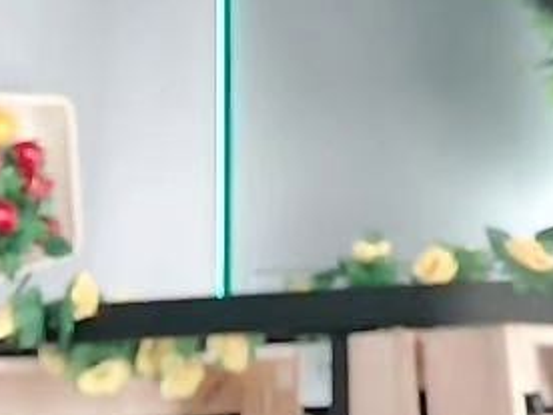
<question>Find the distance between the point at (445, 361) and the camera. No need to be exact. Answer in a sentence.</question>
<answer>From the viewpoint of this photo, the point at (445, 361) is 38 centimetres away.</answer>
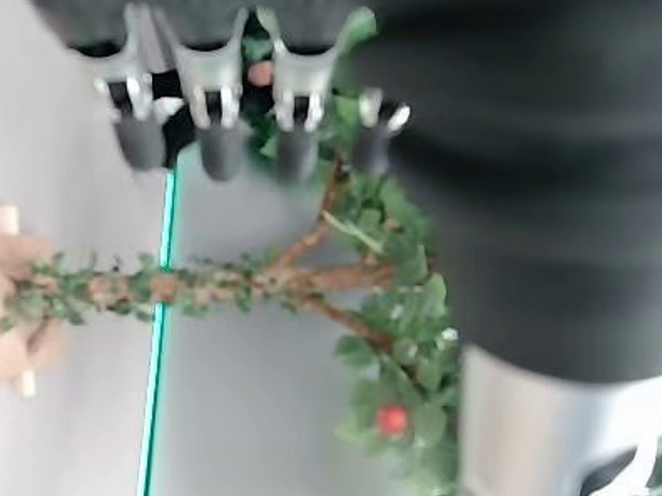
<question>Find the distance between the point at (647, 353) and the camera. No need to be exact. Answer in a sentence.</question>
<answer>From the viewpoint of this photo, the point at (647, 353) is 9 centimetres away.</answer>
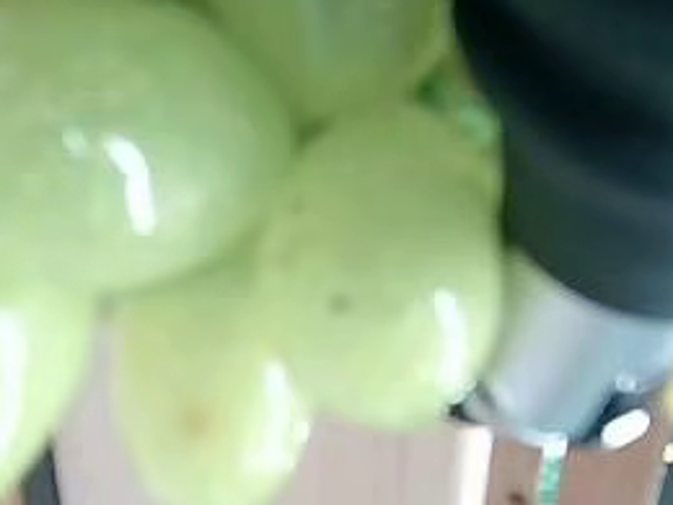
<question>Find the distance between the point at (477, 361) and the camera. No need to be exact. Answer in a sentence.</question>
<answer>From the viewpoint of this photo, the point at (477, 361) is 8 centimetres away.</answer>
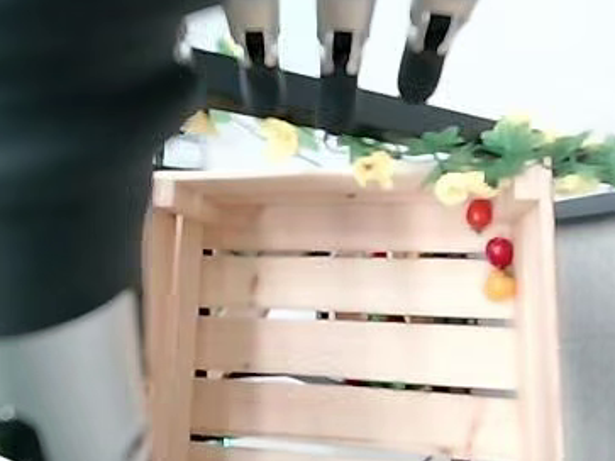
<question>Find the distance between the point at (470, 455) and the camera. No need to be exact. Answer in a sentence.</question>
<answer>From the viewpoint of this photo, the point at (470, 455) is 54 centimetres away.</answer>
